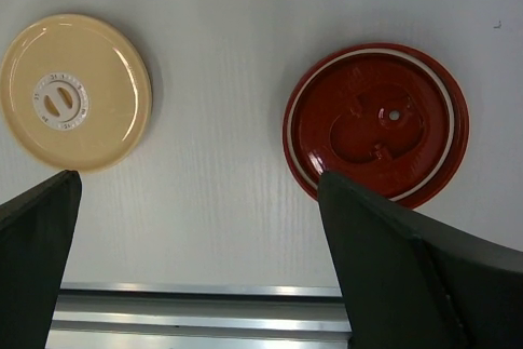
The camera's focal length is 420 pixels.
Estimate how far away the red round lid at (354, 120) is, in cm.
26.7
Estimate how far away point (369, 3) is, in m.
0.272
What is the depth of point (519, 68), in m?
0.267
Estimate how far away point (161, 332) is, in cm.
34.7
